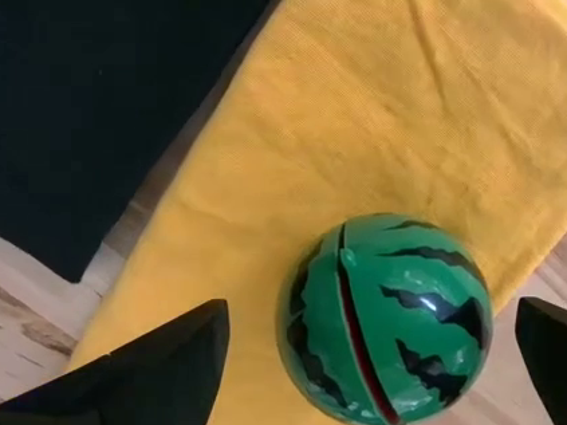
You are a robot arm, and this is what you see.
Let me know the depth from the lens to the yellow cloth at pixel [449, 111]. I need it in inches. 5.4
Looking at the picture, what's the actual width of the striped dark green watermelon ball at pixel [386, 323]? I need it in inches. 2.1
